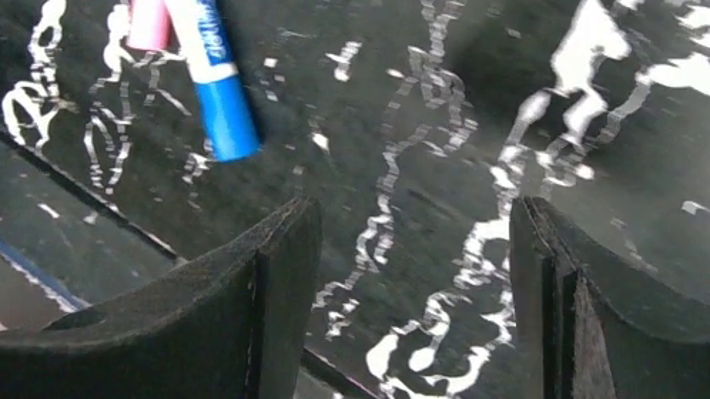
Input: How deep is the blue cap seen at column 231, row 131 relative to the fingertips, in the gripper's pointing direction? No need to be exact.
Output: Looks like 7cm.
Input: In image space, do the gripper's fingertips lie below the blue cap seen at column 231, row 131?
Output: Yes.
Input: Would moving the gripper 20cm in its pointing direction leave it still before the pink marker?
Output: No
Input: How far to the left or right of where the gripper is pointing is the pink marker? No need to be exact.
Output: 10cm to the left.
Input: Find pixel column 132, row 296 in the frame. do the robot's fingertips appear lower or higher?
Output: The robot's fingertips are higher in the frame.
